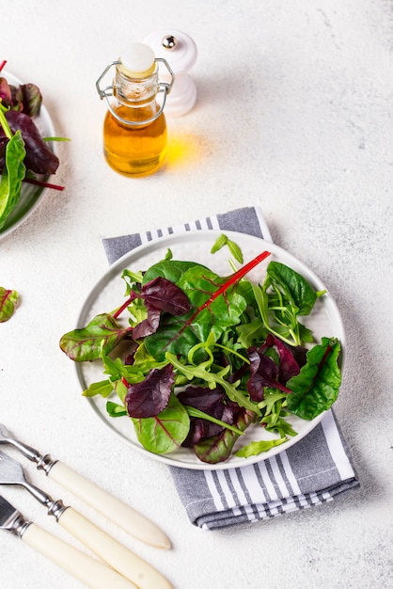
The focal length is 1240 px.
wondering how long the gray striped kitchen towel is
0.268 metres.
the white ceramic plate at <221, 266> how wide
0.231 metres.
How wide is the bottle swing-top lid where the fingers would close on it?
0.032 metres.
